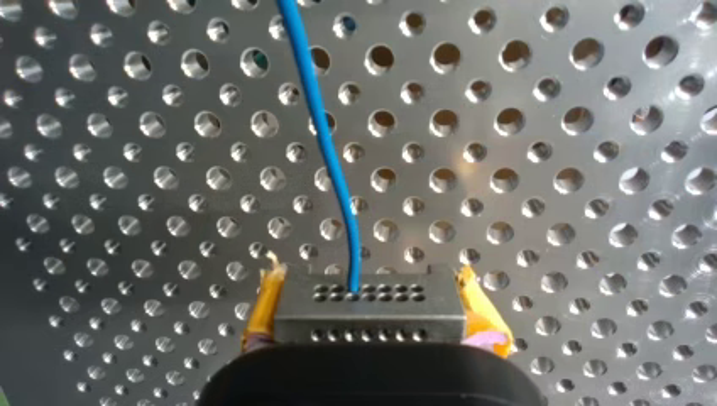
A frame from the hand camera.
> How far back from the point at (x=254, y=354) is the point at (x=638, y=318) along the optical axis? A rough figure will do. Reply in plain English.
Something like 106 millimetres.
> Compute the depth of the point at (x=675, y=71) in camera coordinates. A rough figure will do. Reply in plain English.
Depth: 148 millimetres.
> The point at (x=616, y=164) is how far from the camera? A rough figure will do. Reply in plain English.
Its depth is about 163 millimetres.
> The point at (x=391, y=369) or the point at (x=476, y=315): which one is nearer the camera? Reply in plain English.
The point at (x=391, y=369), I think.
> The point at (x=315, y=193) — depth? A rough figure will do. Reply in plain English.
The camera is 182 millimetres from the point at (x=315, y=193).
> Work out how far the point at (x=254, y=354) is from the point at (x=476, y=315). A rough figure will do. Reply in plain English.
Just about 56 millimetres.
